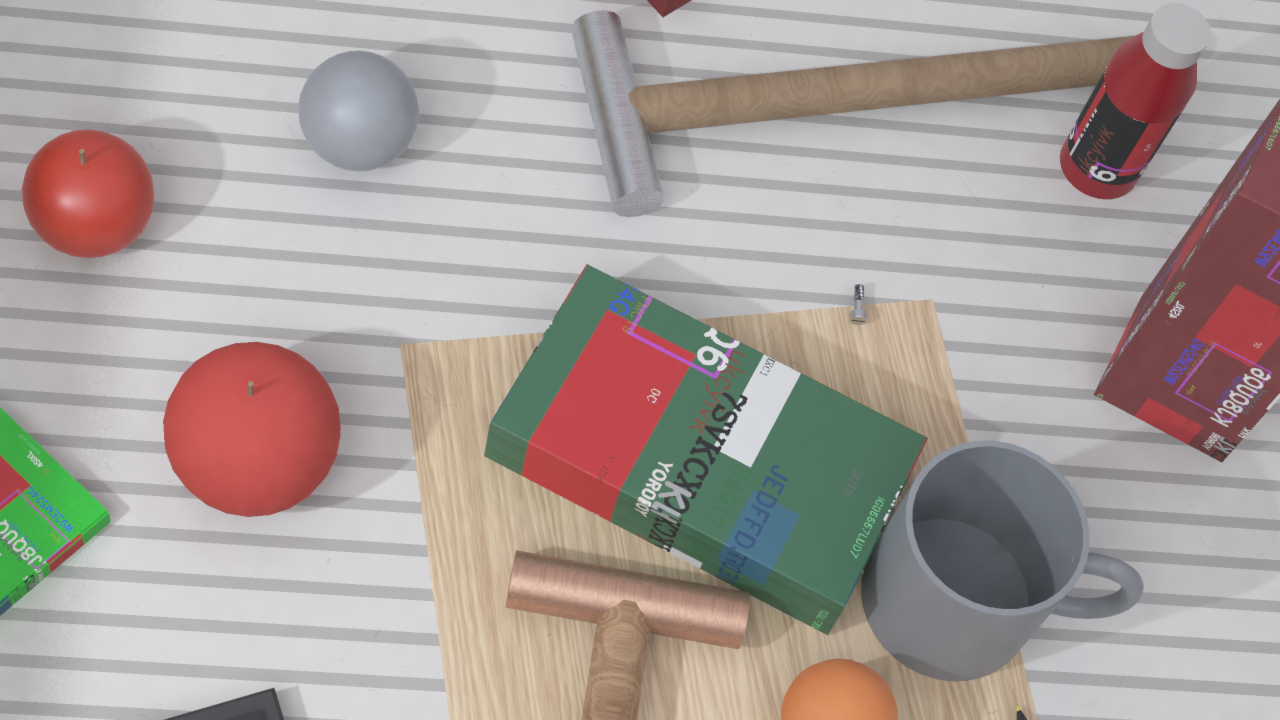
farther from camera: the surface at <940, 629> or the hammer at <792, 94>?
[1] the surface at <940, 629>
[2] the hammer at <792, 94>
[2]
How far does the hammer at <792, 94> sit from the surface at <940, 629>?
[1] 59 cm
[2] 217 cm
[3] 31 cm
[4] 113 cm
[3]
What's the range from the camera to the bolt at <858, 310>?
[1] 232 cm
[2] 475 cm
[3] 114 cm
[3]
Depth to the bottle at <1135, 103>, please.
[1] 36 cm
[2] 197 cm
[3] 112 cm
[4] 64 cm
[3]
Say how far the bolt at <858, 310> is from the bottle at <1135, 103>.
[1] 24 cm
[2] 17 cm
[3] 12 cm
[2]
